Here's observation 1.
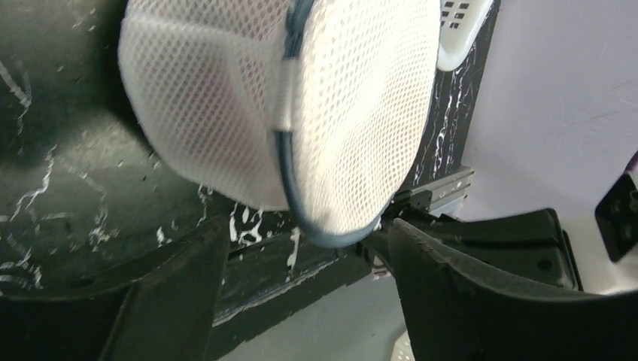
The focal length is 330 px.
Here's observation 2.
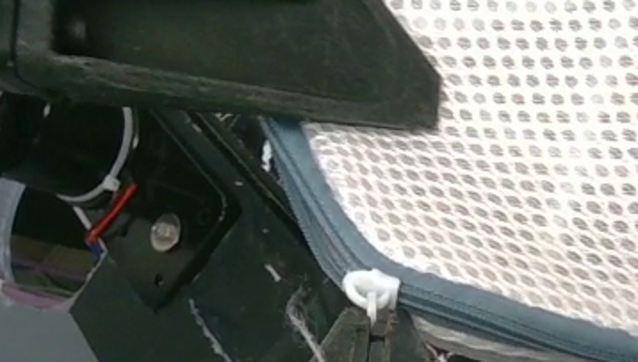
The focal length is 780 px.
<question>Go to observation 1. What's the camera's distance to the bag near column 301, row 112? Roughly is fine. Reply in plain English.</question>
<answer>Along the camera's viewing axis, the bag near column 301, row 112 is 14 cm out.</answer>
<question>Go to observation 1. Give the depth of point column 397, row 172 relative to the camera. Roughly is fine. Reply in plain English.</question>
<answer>The distance from the camera to point column 397, row 172 is 22 cm.</answer>
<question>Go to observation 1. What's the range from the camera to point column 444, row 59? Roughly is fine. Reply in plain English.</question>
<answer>Seen from the camera, point column 444, row 59 lies at a depth of 27 cm.</answer>
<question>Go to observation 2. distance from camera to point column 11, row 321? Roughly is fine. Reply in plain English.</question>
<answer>Measured from the camera, point column 11, row 321 is 46 cm away.</answer>
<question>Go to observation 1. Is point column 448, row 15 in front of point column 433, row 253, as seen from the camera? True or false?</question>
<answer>False</answer>
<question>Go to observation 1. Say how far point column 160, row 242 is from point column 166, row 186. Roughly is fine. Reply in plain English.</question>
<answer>The vector from point column 160, row 242 to point column 166, row 186 has a length of 5 cm.</answer>
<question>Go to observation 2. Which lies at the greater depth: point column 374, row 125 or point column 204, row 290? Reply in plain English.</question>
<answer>Of point column 374, row 125 and point column 204, row 290, the one with the larger depth is point column 204, row 290.</answer>
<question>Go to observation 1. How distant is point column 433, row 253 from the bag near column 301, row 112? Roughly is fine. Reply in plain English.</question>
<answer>The distance from the bag near column 301, row 112 to point column 433, row 253 is 8 cm.</answer>
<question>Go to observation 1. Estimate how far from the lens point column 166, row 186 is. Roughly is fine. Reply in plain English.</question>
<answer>Point column 166, row 186 appears at a camera distance of 25 cm.</answer>
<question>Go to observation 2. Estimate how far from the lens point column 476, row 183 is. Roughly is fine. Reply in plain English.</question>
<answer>Point column 476, row 183 lies at roughly 15 cm from the camera.</answer>
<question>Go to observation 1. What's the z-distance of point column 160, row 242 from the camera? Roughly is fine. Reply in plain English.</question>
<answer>Point column 160, row 242 sits 26 cm from the camera.</answer>
